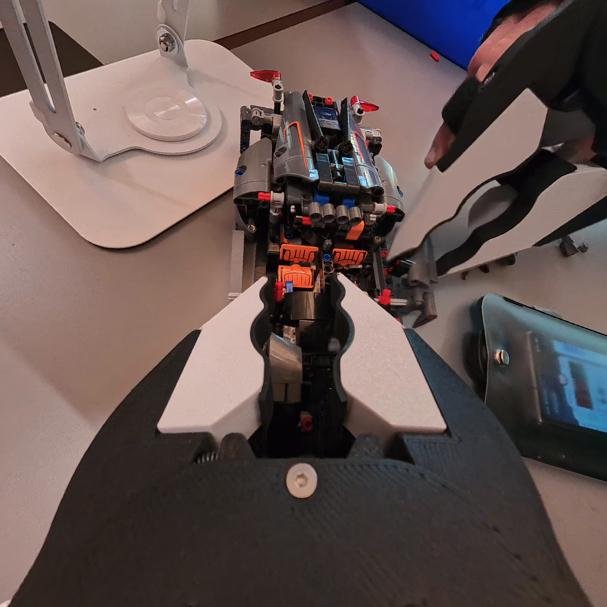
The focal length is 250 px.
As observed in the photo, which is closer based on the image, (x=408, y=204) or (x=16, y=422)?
(x=16, y=422)

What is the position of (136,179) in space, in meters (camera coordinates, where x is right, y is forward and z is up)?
(-0.126, 0.191, 0.093)

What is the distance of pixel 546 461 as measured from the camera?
0.535 ft

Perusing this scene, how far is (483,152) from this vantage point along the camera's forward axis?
12.2 cm

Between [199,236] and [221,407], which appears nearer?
[221,407]

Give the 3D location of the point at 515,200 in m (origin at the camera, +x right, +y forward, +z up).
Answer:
(0.122, 0.146, 0.059)

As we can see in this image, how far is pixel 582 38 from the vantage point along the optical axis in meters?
0.09

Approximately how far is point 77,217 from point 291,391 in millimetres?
185

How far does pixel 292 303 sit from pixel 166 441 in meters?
0.09

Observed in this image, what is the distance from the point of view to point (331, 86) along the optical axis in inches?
11.19

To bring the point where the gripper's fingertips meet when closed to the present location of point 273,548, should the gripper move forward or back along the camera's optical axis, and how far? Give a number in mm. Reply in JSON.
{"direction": "back", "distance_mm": 111}

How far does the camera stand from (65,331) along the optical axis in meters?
0.15

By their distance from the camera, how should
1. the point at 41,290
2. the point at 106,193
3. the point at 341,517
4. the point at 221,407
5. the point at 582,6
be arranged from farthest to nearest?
1. the point at 106,193
2. the point at 41,290
3. the point at 582,6
4. the point at 221,407
5. the point at 341,517

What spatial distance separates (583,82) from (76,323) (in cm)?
27.0

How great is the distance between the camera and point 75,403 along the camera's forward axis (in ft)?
0.45

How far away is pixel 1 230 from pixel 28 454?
140mm

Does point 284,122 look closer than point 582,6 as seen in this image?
No

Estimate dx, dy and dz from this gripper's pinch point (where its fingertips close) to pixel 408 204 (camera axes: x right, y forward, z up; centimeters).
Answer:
(9.9, 8.9, 7.8)

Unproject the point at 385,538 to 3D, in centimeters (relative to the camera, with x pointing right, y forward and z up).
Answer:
(1.4, 4.2, -3.9)

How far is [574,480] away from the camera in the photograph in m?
0.17

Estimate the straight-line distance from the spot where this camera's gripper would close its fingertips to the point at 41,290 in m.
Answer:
0.16

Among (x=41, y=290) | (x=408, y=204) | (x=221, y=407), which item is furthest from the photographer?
(x=408, y=204)

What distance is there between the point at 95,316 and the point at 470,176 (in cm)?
22.6

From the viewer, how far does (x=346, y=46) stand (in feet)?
1.05

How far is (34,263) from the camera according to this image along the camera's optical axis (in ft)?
0.52

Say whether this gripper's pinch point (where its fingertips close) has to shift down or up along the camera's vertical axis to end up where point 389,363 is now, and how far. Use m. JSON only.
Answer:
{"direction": "down", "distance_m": 0.034}

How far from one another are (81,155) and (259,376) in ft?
0.76
